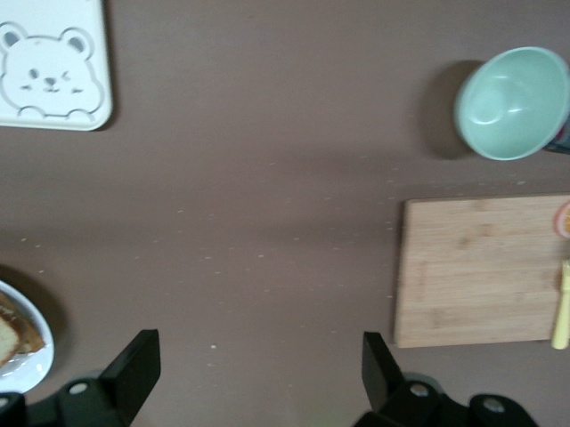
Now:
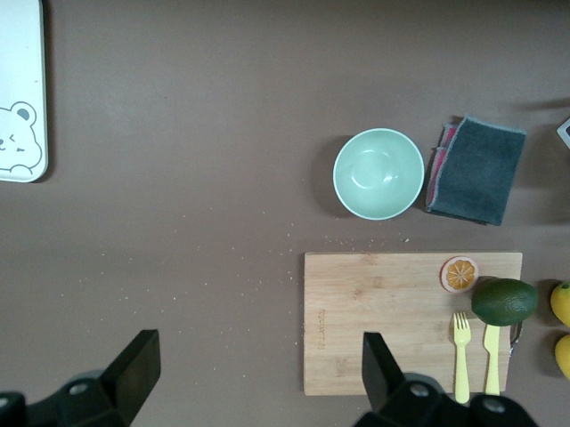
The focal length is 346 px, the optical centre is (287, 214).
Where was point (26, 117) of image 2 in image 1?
[80, 48]
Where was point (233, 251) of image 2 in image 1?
[328, 201]
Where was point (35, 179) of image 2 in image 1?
[98, 126]
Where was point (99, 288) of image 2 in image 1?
[177, 248]
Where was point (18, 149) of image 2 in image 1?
[74, 90]
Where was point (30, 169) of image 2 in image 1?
[91, 114]
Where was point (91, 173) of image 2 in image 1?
[162, 116]
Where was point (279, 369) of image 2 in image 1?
[370, 323]
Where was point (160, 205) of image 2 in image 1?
[245, 152]
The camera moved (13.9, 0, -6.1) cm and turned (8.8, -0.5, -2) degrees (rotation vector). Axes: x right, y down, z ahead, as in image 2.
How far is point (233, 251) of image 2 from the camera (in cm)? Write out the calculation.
Same point in image 1: (328, 201)
Lens distortion: small
Corrected for the turn = (328, 201) rotated by (-8.8, 0.5, 2) degrees = (331, 256)
Disparity in x = 331 - 233 = 98 px
Pixels from centre = 331 - 287 = 44 px
Depth = (focal length * move right - pixels from centre * move ahead) / disparity = (346 * 13.9 - 44 * (-6.1)) / 98 = (4809.4 - (-268.4)) / 98 = 5077.8 / 98 = 51.8 cm
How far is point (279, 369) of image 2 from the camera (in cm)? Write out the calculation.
Same point in image 1: (370, 323)
Lens distortion: small
Corrected for the turn = (370, 323) rotated by (-8.8, 0.5, 2) degrees = (374, 388)
Disparity in x = 374 - 279 = 95 px
Pixels from centre = 374 - 287 = 87 px
Depth = (focal length * move right - pixels from centre * move ahead) / disparity = (346 * 13.9 - 87 * (-6.1)) / 95 = (4809.4 - (-530.7)) / 95 = 5340.1 / 95 = 56.2 cm
